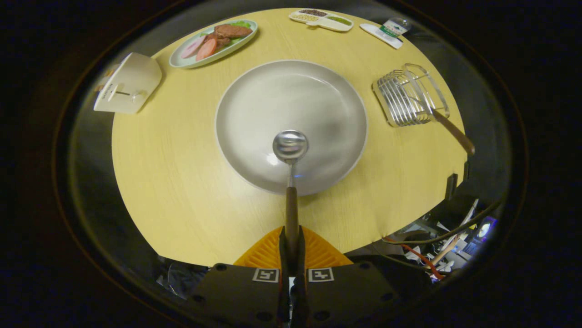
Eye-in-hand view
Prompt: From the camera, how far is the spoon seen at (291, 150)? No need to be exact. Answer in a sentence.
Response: From where the picture was taken, the spoon seen at (291, 150) is about 19 centimeters away.

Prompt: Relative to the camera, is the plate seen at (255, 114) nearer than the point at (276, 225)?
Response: yes

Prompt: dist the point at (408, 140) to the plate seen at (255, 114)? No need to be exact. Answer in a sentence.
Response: The actual distance between the point at (408, 140) and the plate seen at (255, 114) is close to 27 centimeters.

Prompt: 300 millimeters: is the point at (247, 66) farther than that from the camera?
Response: no

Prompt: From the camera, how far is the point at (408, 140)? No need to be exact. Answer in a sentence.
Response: Along the camera's viewing axis, the point at (408, 140) is 22 centimeters out.

